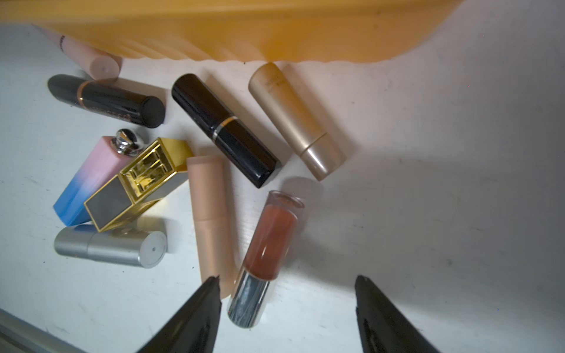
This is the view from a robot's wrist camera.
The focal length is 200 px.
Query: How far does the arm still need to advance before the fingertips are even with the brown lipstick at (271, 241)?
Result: 1.9 centimeters.
